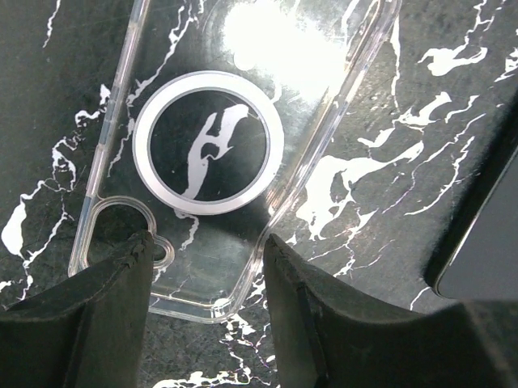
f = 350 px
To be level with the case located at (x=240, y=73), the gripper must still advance 28 mm.
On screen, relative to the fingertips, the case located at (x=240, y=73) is higher.
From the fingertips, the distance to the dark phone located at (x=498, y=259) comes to 135 mm.
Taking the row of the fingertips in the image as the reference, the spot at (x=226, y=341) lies below it.
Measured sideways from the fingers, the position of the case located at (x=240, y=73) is 12 mm to the right.
